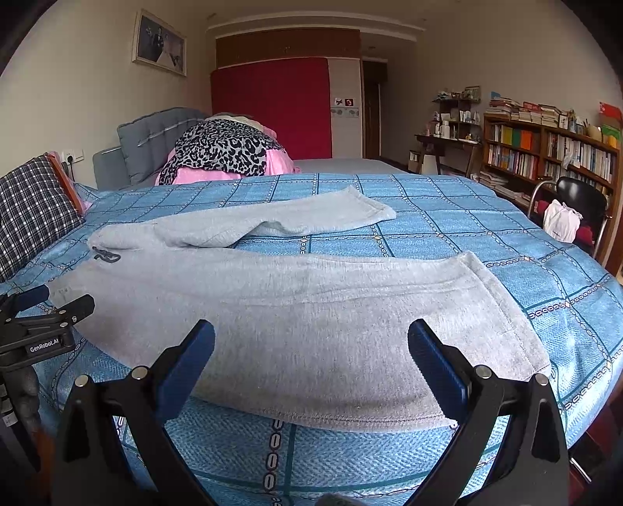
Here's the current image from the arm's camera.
Quick one: depth of point (201, 136)?

Point (201, 136) lies at roughly 1219 millimeters from the camera.

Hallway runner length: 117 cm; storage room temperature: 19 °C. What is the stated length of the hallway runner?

The stated length of the hallway runner is 117 cm.

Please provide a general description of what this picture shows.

The picture shows a grey garment laid out on a blue patterned bedcover, with dark gripper jaws in the foreground and a bookcase, a chair and a red panel in the room beyond.

What is the depth value of point (342, 126)?

The distance between the lens and point (342, 126) is 3509 millimeters.

distance point (201, 136) and the point @ (272, 104)

The 3D distance between point (201, 136) and the point @ (272, 104) comes to 2387 millimeters.

How far into the scene is the point @ (272, 104), counting from the camera?

The distance between the lens and the point @ (272, 104) is 3050 millimeters.

